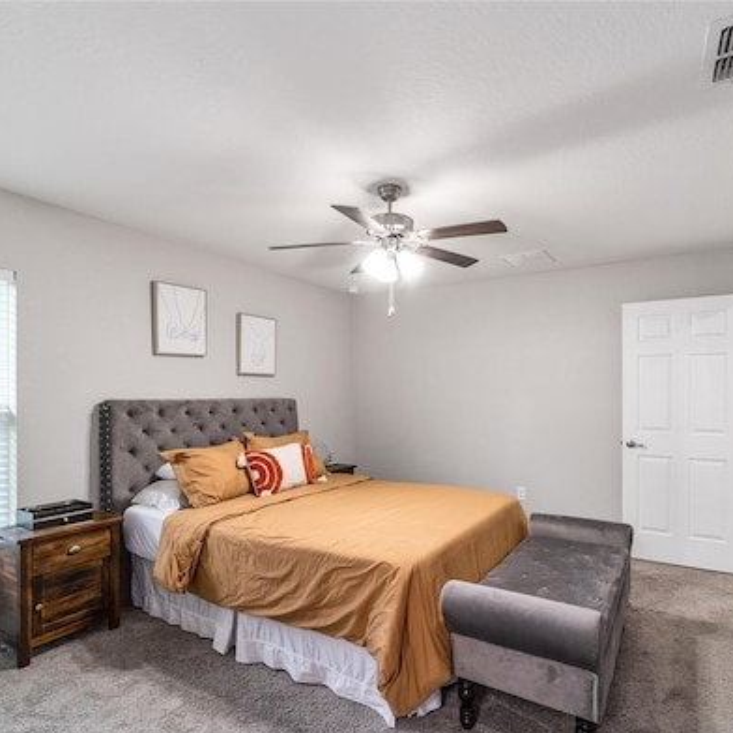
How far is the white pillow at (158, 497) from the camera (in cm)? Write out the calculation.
Opposite edges: (130, 502), (185, 502)
Real span ≈ 34.7 cm
Apparent span = 185 - 130 = 55 px
Focal length ≈ 500 px
Depth = focal length × real span / apparent span = 500 × 34.7 / 55 = 315.5 cm
